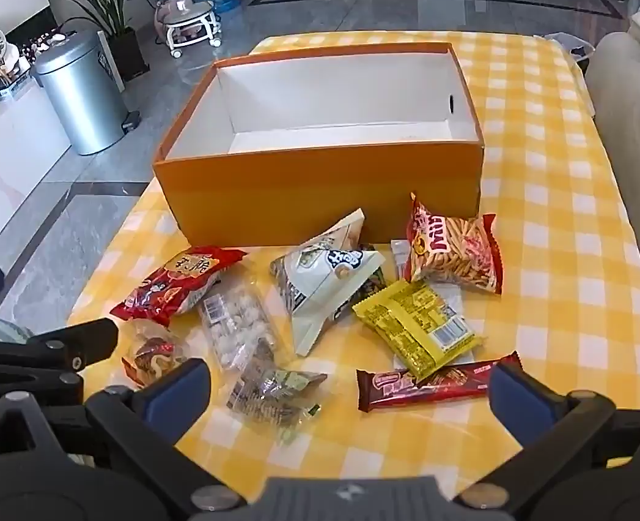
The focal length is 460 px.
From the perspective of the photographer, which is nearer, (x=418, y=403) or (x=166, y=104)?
(x=418, y=403)

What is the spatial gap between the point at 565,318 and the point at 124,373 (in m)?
0.393

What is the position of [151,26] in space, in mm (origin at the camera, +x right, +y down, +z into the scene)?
(-954, -1283, 2181)

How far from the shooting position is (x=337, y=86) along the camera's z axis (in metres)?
0.537

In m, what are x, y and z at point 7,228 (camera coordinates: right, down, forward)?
(-1.066, -0.104, 1.290)

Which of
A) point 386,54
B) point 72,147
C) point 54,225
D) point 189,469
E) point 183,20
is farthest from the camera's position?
point 183,20

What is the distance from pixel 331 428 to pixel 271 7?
7.997 ft

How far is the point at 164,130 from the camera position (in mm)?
1471

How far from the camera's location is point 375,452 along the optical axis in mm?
312

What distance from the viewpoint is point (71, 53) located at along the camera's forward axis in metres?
1.200

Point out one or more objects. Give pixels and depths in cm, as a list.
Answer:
- red stick-snack bag (452, 245): 35.6 cm
- yellow pack (419, 328): 34.4 cm
- yellow checked table (559, 236): 41.1 cm
- white bag (322, 285): 35.4 cm
- dark red bar (431, 383): 32.4 cm
- red chip bag (175, 282): 40.4 cm

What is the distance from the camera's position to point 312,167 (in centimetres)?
37.9

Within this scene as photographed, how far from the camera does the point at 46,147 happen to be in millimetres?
1431

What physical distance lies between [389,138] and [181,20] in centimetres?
174.5

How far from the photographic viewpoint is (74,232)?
1192mm

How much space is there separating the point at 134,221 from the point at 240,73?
223mm

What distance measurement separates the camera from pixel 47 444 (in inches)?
2.50

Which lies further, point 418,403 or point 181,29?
point 181,29
